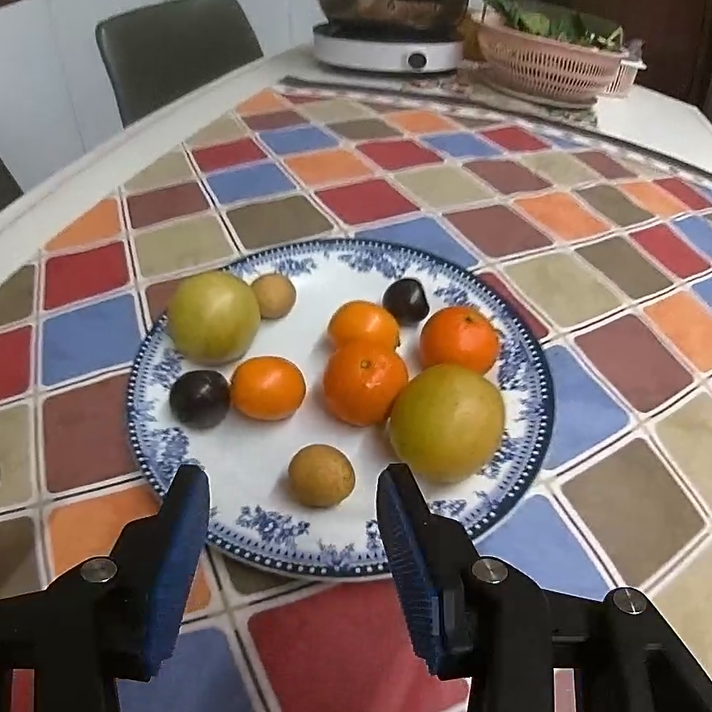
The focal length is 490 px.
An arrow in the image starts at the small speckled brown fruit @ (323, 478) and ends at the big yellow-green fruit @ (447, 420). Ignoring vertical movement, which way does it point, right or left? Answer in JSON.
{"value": "right"}
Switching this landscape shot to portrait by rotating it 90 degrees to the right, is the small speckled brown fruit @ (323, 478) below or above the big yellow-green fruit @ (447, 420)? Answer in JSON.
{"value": "above"}
